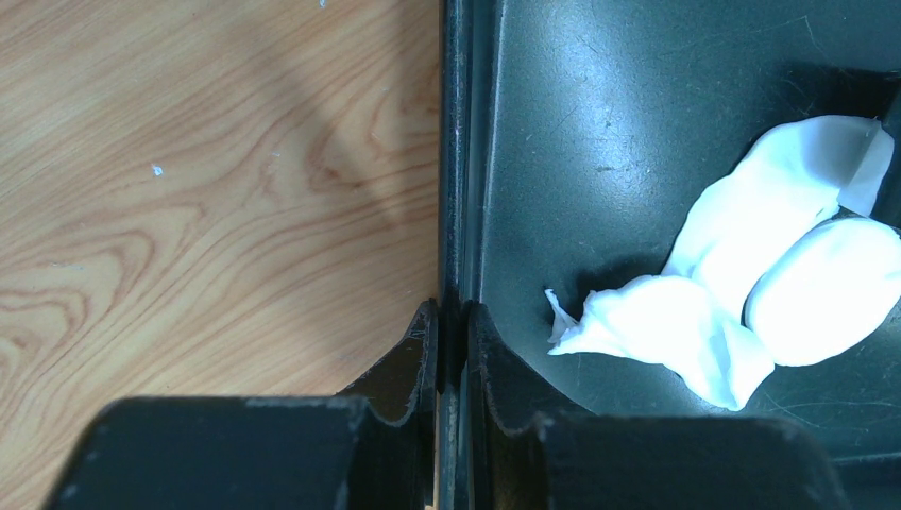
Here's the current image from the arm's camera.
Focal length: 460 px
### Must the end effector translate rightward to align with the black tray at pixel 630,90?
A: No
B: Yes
B: Yes

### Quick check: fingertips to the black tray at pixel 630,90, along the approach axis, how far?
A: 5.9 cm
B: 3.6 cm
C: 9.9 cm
B: 3.6 cm

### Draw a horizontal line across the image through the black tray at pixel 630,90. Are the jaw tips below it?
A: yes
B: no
A: yes

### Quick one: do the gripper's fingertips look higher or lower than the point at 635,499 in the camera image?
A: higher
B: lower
A: higher

